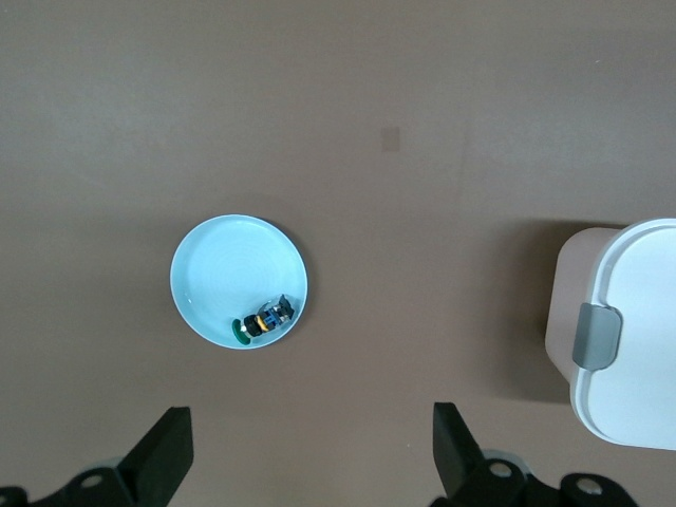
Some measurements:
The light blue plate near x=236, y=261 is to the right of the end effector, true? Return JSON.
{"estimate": false}
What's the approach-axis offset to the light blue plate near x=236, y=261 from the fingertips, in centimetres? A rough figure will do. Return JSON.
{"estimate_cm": 39}
